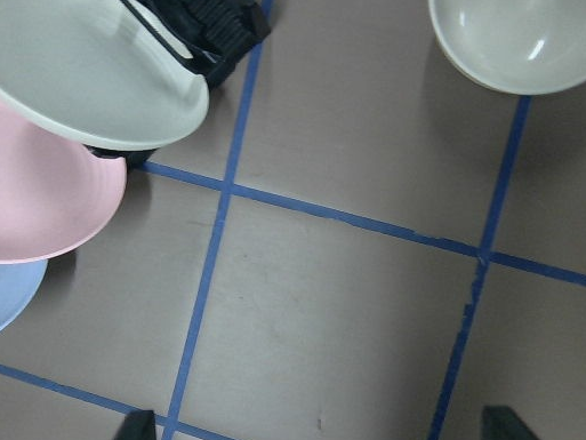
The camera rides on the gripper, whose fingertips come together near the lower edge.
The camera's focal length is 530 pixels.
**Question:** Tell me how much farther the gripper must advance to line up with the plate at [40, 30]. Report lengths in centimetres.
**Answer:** 27.4 centimetres

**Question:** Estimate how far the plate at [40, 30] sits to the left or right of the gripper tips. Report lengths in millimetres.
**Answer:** Left by 197 millimetres

